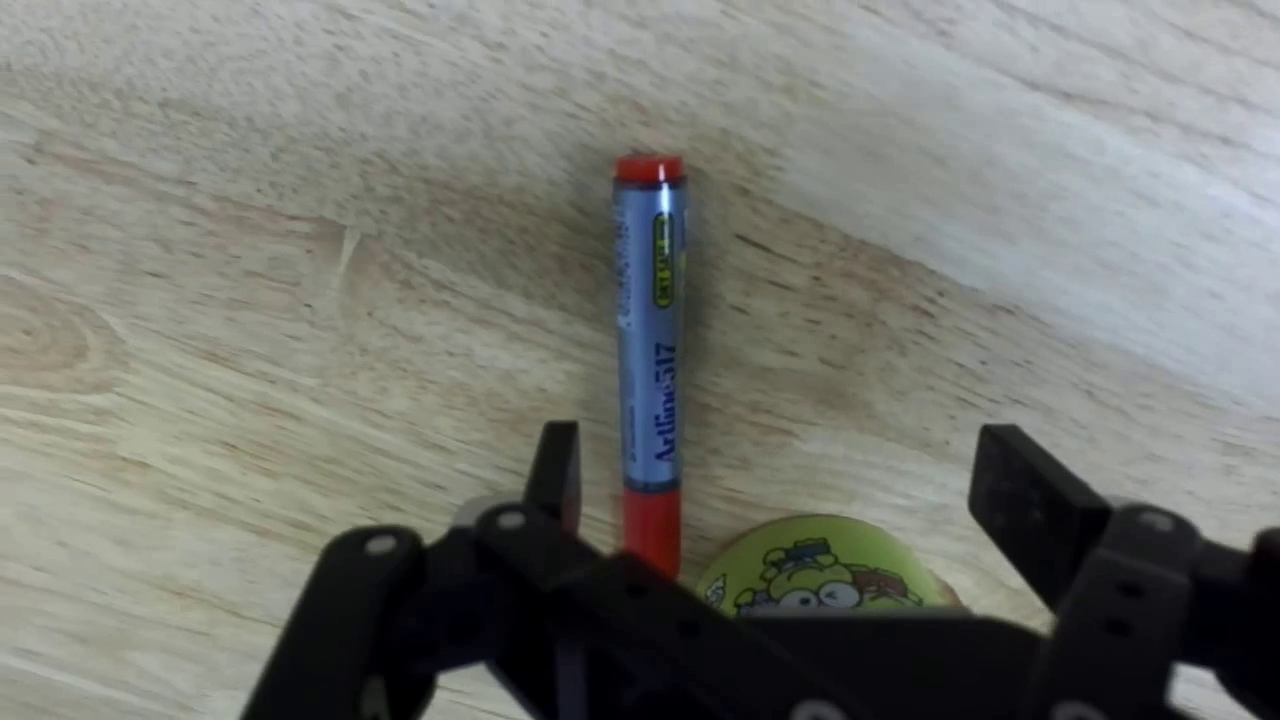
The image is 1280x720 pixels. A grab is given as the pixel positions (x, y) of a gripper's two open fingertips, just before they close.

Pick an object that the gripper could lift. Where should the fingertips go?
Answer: [[583, 371], [722, 370]]

